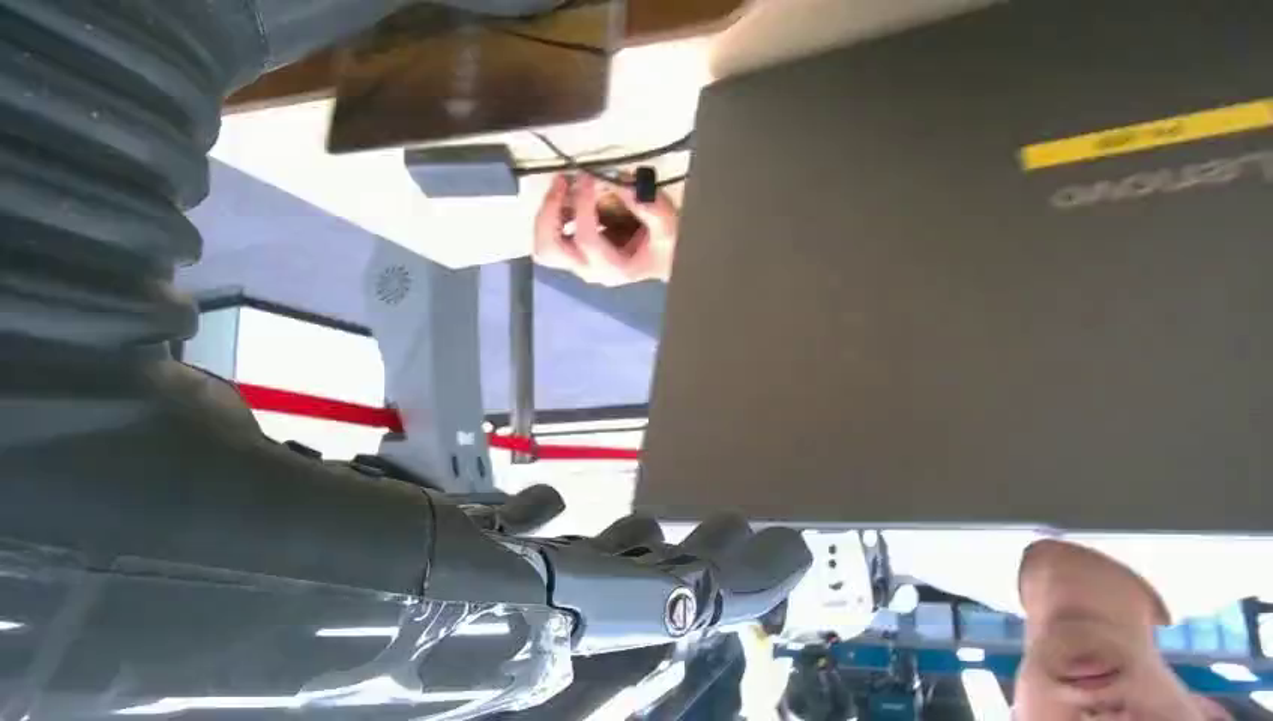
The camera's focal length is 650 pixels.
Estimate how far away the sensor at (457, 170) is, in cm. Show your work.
True span ≈ 6.7 cm
Edges: (409, 172), (512, 169)
Span in pixels = √((512 - 409)² + (172 - 169)²) = 103 px
Depth = focal length · true span / span in pixels = 650 · 6.7 / 103 = 42.3 cm
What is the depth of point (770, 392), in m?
0.24
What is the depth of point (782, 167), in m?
0.30
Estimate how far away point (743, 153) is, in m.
0.32
